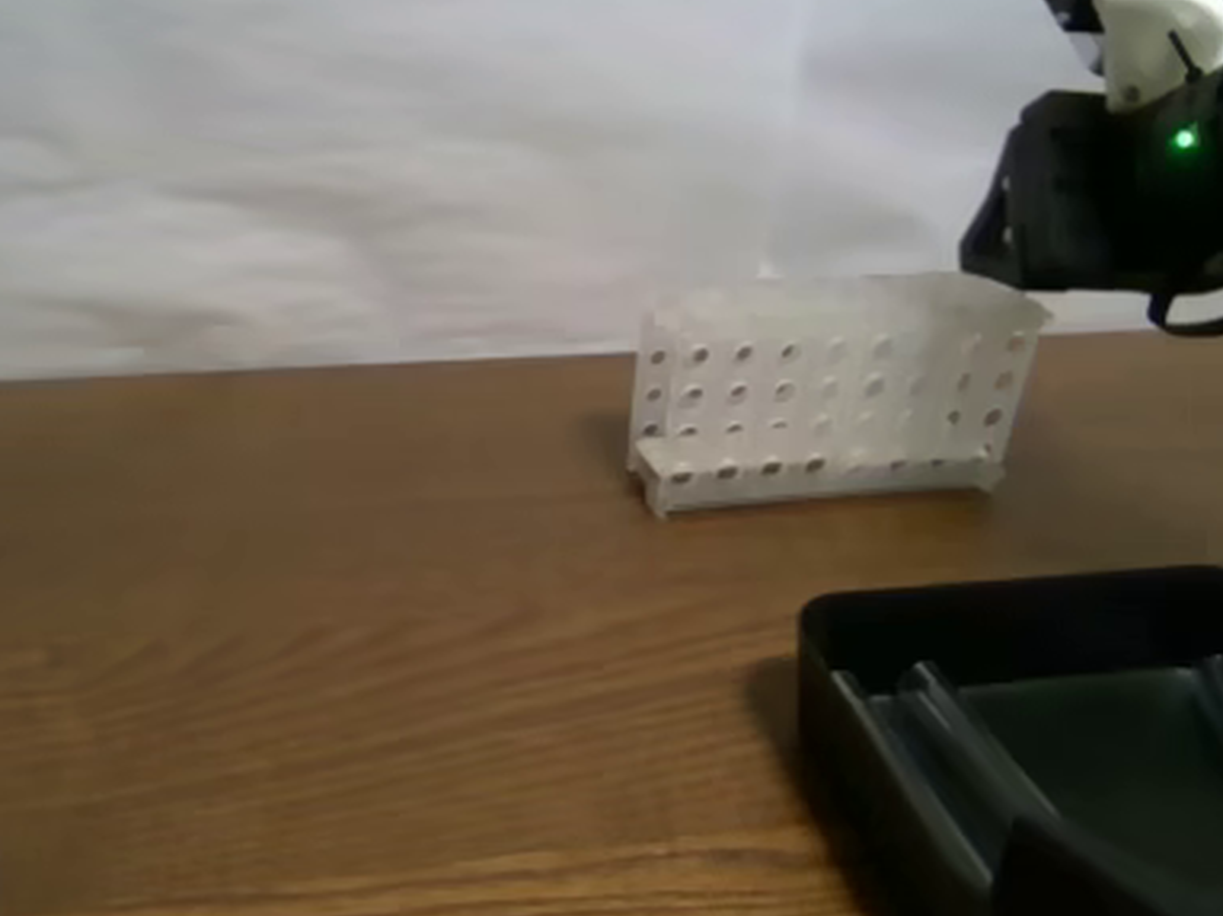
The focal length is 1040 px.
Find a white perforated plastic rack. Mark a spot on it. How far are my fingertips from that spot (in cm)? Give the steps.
Where the fingertips would meet: at (483, 876), depth: about 9.7 cm
White perforated plastic rack: at (825, 390), depth: about 47.5 cm
Forward = object depth - fingertip depth = 47.5 - 9.7 = 37.8 cm
Right of the fingertips: about 15.8 cm
Down from the fingertips: about -8.4 cm
Distance = sqrt(forward^2 + right^2 + down^2) = sqrt(37.8^2 + 15.8^2 + (-8.4)^2) = 41.8 cm
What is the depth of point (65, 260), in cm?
56.2
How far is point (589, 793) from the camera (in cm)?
33.4
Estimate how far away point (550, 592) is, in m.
0.429
